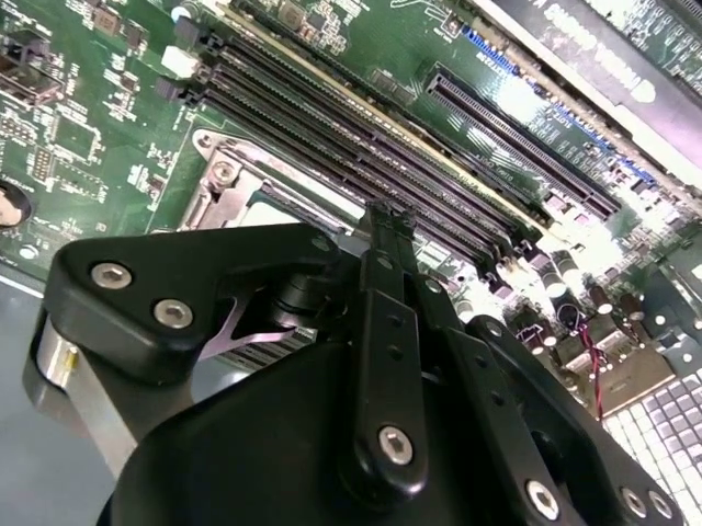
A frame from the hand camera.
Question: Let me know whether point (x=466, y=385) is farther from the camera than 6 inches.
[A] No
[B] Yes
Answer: [A] No

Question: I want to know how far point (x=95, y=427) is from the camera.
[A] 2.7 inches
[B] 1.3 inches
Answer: [A] 2.7 inches

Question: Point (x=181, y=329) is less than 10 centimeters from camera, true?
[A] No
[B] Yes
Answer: [B] Yes

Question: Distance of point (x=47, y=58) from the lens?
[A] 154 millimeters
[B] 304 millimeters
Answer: [A] 154 millimeters

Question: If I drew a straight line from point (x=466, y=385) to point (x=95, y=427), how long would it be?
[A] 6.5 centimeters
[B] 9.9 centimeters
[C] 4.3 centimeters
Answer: [A] 6.5 centimeters

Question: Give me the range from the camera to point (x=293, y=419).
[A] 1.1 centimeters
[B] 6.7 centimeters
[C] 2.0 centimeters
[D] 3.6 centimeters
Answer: [B] 6.7 centimeters

